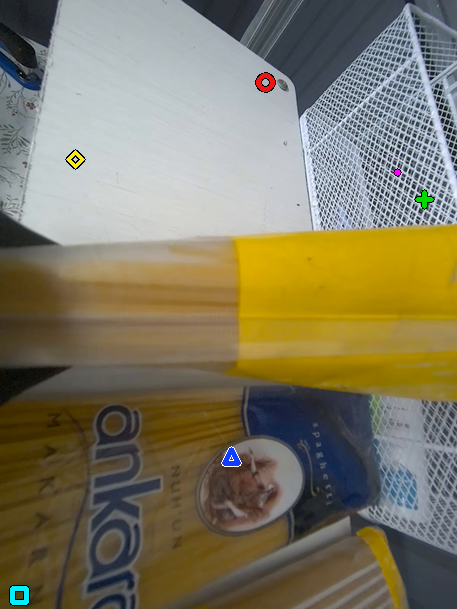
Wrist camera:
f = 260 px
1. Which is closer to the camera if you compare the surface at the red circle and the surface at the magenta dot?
the surface at the magenta dot
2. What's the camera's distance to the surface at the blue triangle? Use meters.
0.118 m
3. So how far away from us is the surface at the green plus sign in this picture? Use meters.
0.167 m
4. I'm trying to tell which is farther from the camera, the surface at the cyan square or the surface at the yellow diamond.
the surface at the yellow diamond
